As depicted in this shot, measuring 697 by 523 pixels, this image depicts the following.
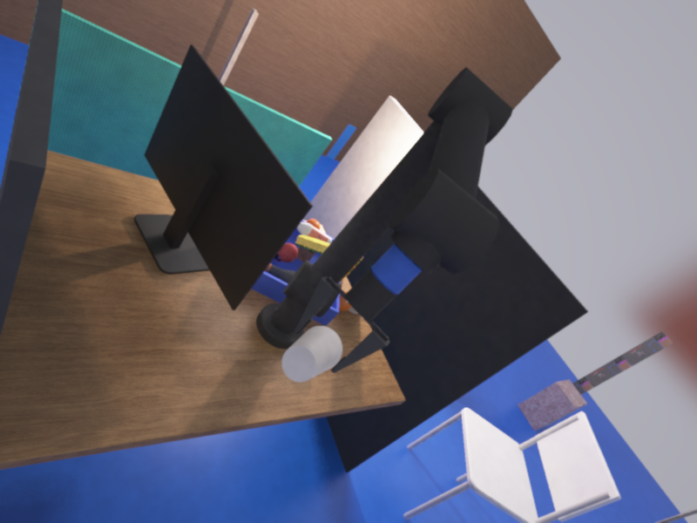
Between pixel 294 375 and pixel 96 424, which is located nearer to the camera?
pixel 294 375

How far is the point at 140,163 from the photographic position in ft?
4.99

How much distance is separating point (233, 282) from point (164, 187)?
0.40 metres

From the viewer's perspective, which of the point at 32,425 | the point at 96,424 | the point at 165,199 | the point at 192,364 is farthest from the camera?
the point at 165,199

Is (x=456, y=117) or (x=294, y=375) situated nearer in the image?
(x=294, y=375)

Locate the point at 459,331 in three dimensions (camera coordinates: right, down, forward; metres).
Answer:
(0.443, 0.280, 1.551)

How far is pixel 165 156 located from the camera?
3.649ft

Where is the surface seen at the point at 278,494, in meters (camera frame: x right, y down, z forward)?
(-0.291, 0.968, 1.613)

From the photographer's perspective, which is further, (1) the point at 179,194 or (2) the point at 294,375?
(1) the point at 179,194

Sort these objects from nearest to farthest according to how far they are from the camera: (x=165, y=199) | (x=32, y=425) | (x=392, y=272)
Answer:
1. (x=392, y=272)
2. (x=32, y=425)
3. (x=165, y=199)

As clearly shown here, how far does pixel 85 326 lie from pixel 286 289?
43.8 centimetres

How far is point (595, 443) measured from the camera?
5.775 feet

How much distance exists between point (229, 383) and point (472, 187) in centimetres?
70.2

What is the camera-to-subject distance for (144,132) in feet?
4.71

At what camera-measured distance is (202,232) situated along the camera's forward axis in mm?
1030

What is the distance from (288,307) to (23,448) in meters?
0.58

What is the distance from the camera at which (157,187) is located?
1233 mm

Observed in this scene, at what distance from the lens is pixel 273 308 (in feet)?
3.71

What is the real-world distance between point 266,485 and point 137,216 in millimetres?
1202

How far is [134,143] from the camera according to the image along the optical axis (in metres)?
1.45

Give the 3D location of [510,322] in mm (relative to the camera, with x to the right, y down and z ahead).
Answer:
(589, 220, 1409)

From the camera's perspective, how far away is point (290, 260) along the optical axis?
1292 millimetres

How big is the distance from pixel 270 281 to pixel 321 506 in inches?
45.07
